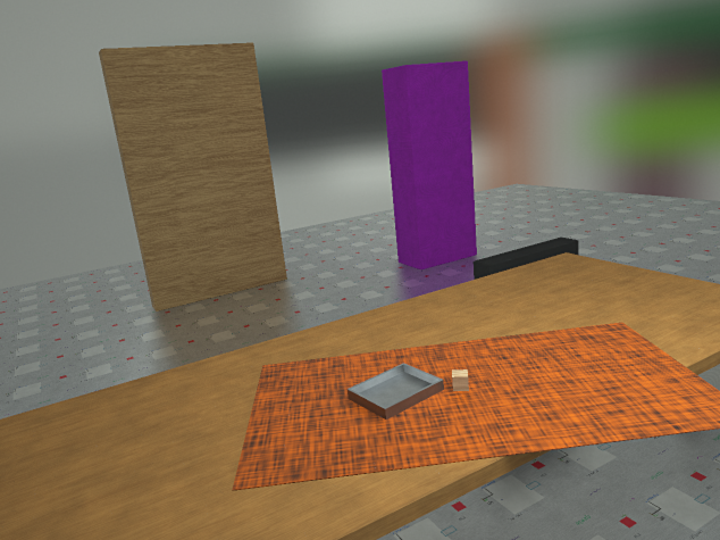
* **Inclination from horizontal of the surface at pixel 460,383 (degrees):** 90°
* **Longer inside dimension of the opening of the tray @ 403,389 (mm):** 114 millimetres
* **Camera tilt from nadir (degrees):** 74°
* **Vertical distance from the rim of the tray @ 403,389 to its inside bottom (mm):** 14 millimetres
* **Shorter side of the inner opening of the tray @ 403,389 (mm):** 86 millimetres
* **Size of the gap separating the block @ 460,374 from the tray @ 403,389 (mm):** 14 millimetres
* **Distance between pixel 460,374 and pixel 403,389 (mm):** 94 millimetres
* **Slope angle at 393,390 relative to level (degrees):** 0°
